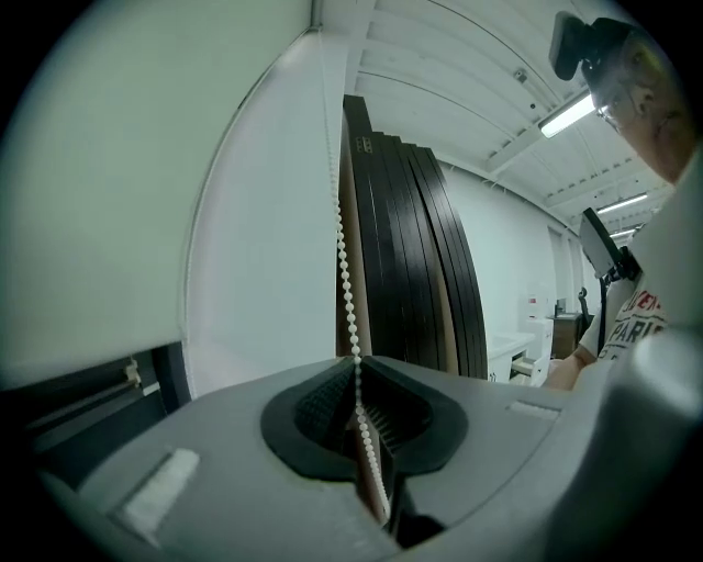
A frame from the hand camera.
Depth comparison of the point at (392, 200) and the point at (229, 143): the farther is the point at (392, 200).
The estimated depth of the point at (410, 225) from the camera is 43.1 centimeters.
The point at (478, 244) is at a depth of 153.5 centimeters.
The point at (229, 143) lies at a distance from the point at (410, 225) of about 46.6 centimeters.
Comparing how far the point at (302, 133) and the point at (360, 150) are from the camera, the nearer is the point at (302, 133).
